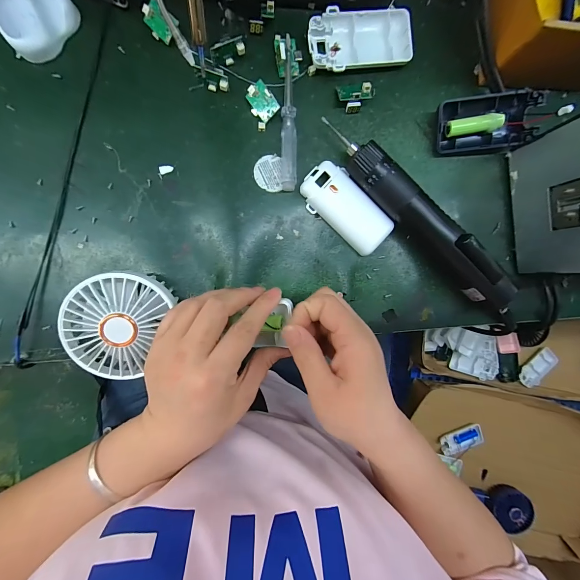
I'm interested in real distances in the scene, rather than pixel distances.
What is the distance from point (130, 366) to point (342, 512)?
0.627ft

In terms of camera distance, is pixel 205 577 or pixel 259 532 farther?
pixel 259 532

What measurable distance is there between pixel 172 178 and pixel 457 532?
400 mm

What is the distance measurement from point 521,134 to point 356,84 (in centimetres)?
16.3

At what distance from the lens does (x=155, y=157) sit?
271mm

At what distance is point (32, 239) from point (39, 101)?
0.401 ft

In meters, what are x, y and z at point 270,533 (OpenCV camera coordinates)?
(-0.013, 0.157, 0.190)

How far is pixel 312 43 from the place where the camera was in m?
0.268

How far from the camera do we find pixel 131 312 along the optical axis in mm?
230

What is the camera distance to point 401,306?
297 mm

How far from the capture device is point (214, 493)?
0.209 meters

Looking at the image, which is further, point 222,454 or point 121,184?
point 121,184

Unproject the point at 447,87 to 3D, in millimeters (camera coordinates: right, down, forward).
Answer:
(154, -199, 289)

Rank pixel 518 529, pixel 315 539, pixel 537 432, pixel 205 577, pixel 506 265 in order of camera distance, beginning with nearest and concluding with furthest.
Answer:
pixel 205 577 < pixel 315 539 < pixel 506 265 < pixel 518 529 < pixel 537 432

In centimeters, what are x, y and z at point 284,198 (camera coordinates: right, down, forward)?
(-0.5, -8.7, 28.1)

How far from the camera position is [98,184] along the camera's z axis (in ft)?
0.880

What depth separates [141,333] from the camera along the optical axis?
9.30 inches

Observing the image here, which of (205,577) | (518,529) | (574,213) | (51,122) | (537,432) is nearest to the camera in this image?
(205,577)

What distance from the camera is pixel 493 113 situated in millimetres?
272

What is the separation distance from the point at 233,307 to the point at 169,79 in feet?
0.733

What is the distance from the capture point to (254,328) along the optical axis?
0.697 feet

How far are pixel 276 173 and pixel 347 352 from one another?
0.180 metres

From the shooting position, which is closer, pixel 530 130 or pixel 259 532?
pixel 259 532
